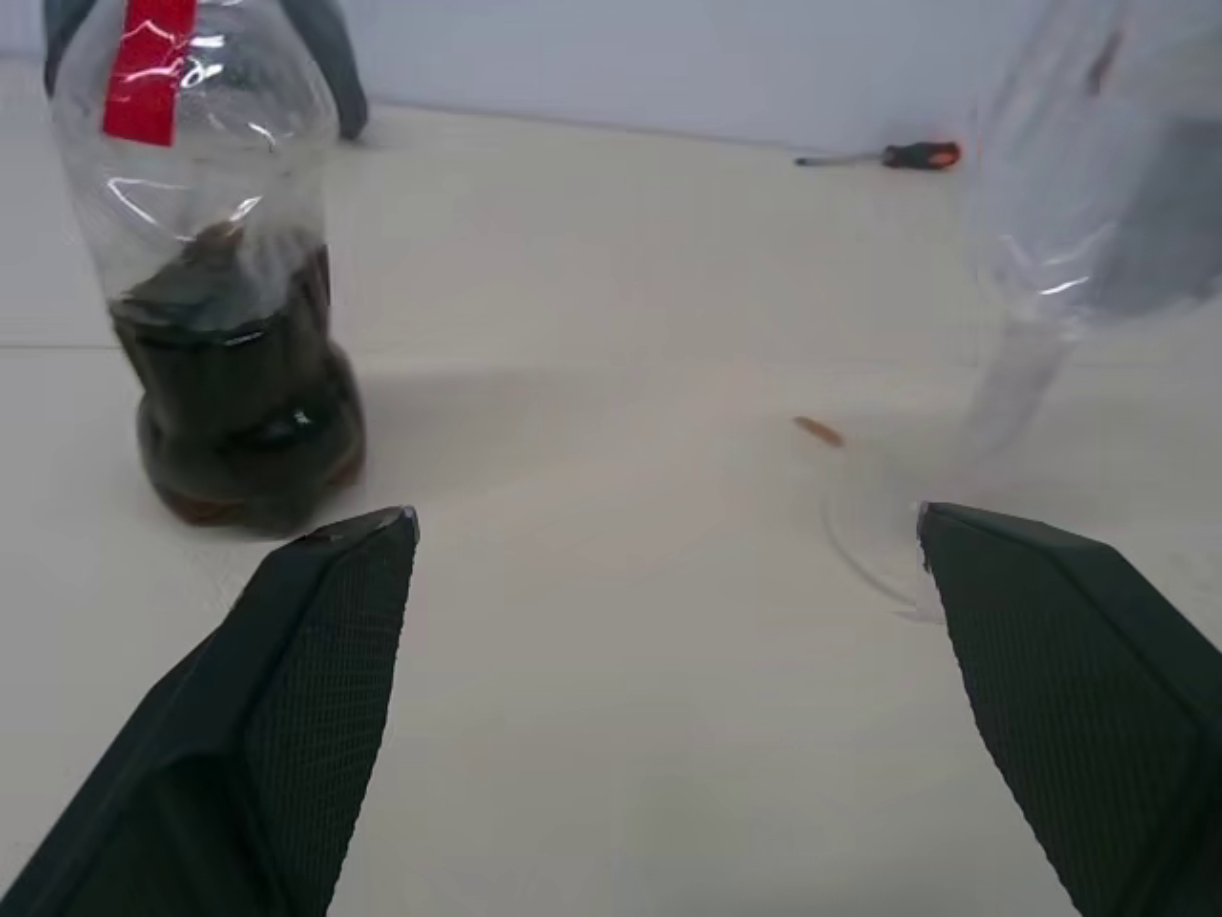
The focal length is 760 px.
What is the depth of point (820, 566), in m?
0.229
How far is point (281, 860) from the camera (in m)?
0.062
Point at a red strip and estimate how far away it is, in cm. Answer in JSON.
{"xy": [149, 62], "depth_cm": 15.4}
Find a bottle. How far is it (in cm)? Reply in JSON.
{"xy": [193, 106], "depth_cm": 15.8}
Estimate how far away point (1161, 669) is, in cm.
6.1
